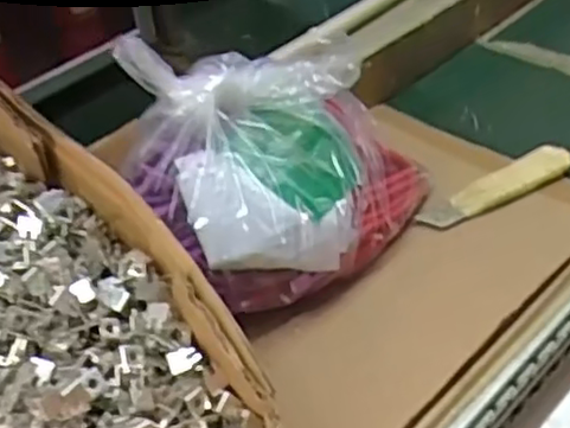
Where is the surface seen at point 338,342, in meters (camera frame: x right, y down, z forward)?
(0.028, 0.067, 0.411)

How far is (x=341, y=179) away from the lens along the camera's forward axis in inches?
16.24

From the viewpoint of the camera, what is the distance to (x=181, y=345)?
33.8 centimetres

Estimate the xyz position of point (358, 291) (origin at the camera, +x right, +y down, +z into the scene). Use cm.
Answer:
(4.1, 4.3, 44.3)

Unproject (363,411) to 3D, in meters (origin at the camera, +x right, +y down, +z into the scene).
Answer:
(0.037, 0.094, 0.373)

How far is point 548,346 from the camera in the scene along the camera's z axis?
1.360 ft

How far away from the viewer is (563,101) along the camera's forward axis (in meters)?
0.60

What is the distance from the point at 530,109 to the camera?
2.016 ft

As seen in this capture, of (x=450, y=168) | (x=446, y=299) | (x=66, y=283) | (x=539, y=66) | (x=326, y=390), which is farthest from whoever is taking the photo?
(x=539, y=66)

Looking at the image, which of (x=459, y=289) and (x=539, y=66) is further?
(x=539, y=66)

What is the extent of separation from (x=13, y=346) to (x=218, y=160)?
0.14m

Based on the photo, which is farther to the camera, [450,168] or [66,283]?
[450,168]

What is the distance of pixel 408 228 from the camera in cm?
47.5

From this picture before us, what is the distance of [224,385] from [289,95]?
164 millimetres

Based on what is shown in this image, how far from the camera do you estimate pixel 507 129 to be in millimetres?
619

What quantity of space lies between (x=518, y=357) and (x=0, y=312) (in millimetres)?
251

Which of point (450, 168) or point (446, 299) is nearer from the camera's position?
point (446, 299)

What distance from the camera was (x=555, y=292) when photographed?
0.43 meters

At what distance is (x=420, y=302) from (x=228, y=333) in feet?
0.47

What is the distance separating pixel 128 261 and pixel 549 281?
0.22 meters

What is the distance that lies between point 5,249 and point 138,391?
88 millimetres

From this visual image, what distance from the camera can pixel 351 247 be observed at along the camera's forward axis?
0.42 m

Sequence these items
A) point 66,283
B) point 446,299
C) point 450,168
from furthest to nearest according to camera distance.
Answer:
point 450,168 → point 446,299 → point 66,283
